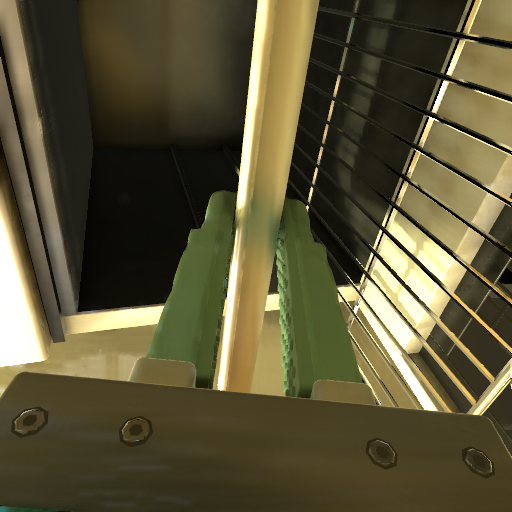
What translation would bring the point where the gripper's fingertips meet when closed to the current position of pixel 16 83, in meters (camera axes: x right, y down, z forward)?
(-0.175, -0.106, 0.106)

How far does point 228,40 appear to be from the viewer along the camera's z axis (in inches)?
29.35

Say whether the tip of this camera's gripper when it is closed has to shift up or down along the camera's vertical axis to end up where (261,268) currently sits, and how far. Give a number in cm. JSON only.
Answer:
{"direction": "down", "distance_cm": 2.5}

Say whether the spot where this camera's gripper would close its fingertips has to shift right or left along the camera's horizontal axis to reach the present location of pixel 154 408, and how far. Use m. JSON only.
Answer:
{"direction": "left", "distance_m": 0.016}

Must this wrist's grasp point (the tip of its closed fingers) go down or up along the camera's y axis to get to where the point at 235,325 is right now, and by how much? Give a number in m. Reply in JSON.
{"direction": "down", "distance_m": 0.050}

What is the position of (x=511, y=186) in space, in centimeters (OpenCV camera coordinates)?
(22.2, -6.0, 32.5)

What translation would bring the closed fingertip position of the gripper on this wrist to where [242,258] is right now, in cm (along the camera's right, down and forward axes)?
(-0.6, 2.0, -2.4)

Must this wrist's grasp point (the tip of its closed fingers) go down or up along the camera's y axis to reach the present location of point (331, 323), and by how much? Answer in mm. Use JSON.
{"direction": "down", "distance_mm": 37}

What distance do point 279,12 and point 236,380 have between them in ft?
0.52

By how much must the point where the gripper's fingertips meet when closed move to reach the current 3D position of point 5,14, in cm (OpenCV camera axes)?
(-16.7, -14.1, 8.2)

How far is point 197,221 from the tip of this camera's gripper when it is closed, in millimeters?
420

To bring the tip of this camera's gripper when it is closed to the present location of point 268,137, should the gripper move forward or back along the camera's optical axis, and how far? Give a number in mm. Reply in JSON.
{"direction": "back", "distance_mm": 41}

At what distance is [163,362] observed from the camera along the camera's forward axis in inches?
2.96

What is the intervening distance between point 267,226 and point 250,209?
0.049 ft

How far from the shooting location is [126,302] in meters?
0.43

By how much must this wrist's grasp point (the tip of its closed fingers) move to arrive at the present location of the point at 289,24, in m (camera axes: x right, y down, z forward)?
(0.009, -0.048, -0.058)

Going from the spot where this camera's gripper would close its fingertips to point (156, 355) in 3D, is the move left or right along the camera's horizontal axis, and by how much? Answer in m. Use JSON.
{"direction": "left", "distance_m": 0.022}

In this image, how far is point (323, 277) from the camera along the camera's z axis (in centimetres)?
11.3

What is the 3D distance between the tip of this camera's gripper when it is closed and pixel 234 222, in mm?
25
